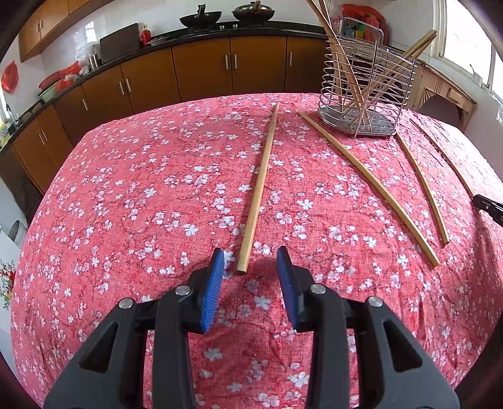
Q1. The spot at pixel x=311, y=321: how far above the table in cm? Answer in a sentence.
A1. Its height is 4.8 centimeters.

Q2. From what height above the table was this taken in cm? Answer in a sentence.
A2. It's 12.3 centimeters up.

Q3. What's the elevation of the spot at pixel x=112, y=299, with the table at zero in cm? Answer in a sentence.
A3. Its height is 0.0 centimeters.

